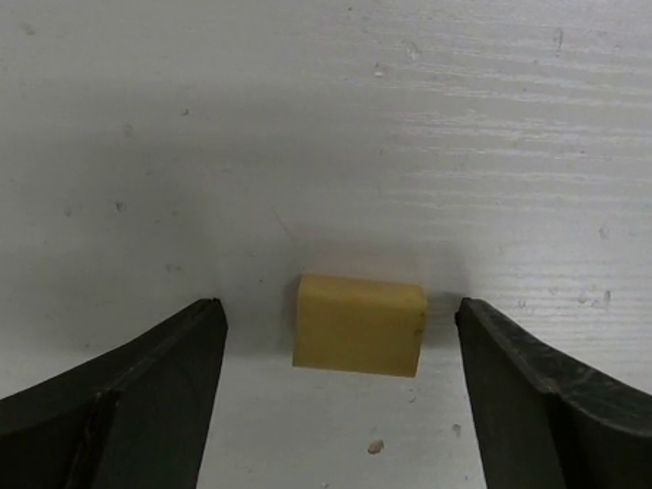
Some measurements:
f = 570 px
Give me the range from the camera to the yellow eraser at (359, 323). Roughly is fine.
0.14m
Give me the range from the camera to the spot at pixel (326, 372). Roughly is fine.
0.16m
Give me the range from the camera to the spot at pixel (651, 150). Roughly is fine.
0.13m
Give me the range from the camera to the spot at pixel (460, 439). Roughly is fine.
0.16m
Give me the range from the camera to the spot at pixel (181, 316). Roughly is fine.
0.13m
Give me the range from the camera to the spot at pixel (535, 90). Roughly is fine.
0.13m
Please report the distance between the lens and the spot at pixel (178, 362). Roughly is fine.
0.11m
